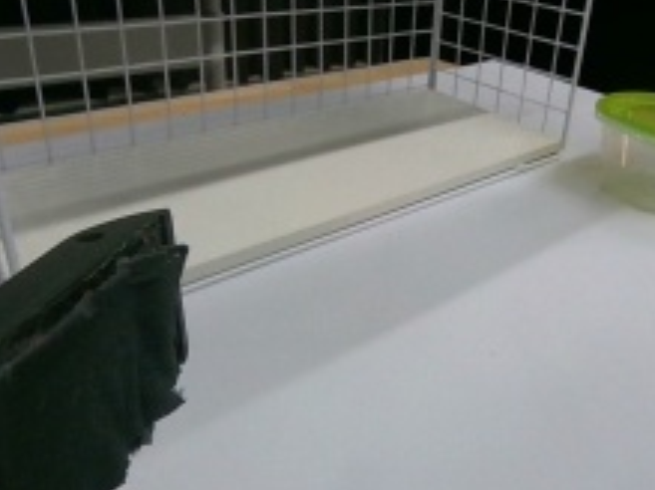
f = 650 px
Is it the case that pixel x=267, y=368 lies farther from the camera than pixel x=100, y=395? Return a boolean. True
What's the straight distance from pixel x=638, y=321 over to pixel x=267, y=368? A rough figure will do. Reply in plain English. The Euclidean distance from pixel x=638, y=321 to pixel x=267, y=368 measures 19 cm.
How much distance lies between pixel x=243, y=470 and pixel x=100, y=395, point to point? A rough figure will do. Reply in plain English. The distance of pixel x=243, y=470 from pixel x=100, y=395 is about 18 cm.
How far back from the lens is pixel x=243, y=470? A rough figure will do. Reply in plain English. From the look of it, pixel x=243, y=470 is 25 cm from the camera.
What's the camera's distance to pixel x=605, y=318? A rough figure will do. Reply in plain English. The distance between the camera and pixel x=605, y=318 comes out to 32 cm.
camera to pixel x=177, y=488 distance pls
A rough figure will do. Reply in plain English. The range from the camera to pixel x=177, y=488 is 24 cm.
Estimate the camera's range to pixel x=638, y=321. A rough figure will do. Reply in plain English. In this image, the depth of pixel x=638, y=321 is roughly 32 cm.
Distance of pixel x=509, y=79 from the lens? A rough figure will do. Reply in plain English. The estimated depth of pixel x=509, y=79 from the camera is 70 cm.
